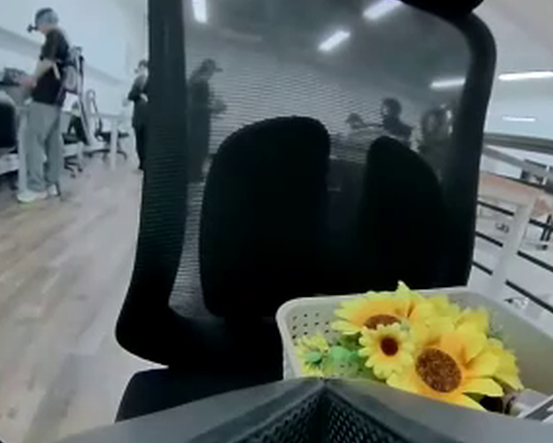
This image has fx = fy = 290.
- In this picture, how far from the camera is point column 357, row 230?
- ~334 millimetres
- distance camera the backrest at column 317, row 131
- ~311 millimetres
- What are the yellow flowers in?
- The yellow flowers are in a light-coloured plastic basket.
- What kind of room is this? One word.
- Office
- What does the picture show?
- A black mesh-backed office chair with a light basket of yellow artificial-looking flowers in front of it, and people standing in a bright room behind.
